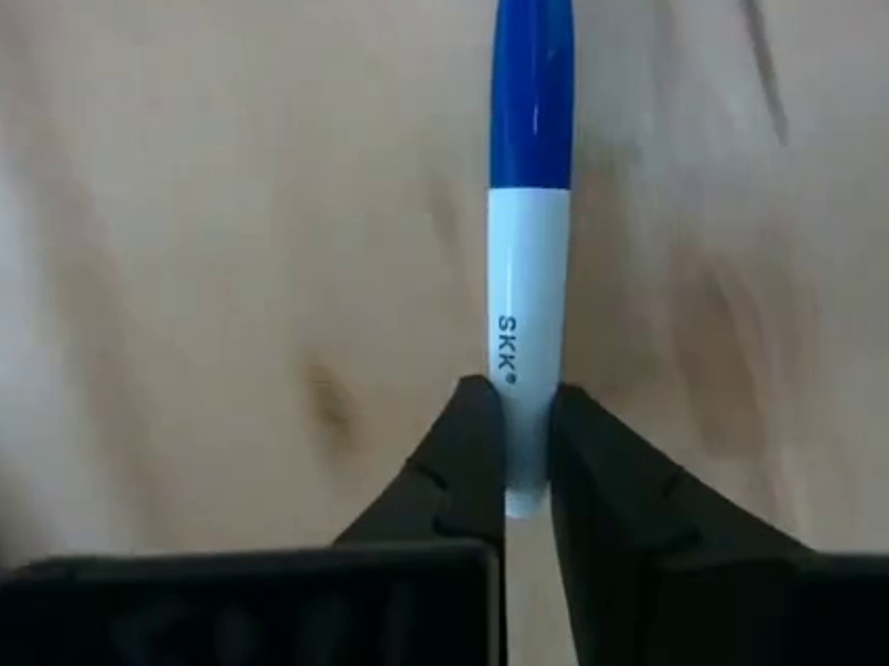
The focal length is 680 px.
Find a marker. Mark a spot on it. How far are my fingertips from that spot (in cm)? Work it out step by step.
Where the fingertips would meet: at (534, 413), depth ≈ 11.0 cm
Marker: at (533, 34), depth ≈ 9.2 cm
Ahead = object depth - fingertip depth = 9.2 - 11.0 = -1.8 cm
Right of the fingertips ≈ -0.2 cm
Down from the fingertips ≈ -5.5 cm
Distance = sqrt(ahead^2 + right^2 + down^2) = sqrt((-1.8)^2 + (-0.2)^2 + (-5.5)^2) = 5.8 cm
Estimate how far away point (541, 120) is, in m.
0.093
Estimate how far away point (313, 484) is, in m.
0.117
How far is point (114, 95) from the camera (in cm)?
11.0
